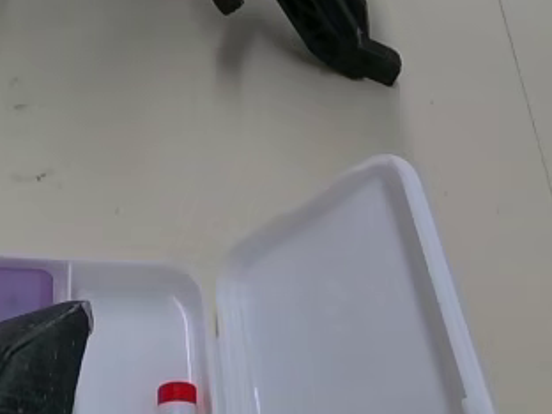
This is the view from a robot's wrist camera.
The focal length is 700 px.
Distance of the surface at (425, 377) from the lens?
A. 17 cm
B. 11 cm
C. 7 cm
A. 17 cm
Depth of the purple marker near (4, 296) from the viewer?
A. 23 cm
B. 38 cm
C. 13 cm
A. 23 cm
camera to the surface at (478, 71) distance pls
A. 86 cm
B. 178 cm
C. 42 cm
C. 42 cm
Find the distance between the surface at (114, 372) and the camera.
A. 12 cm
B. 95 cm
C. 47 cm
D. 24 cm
D. 24 cm
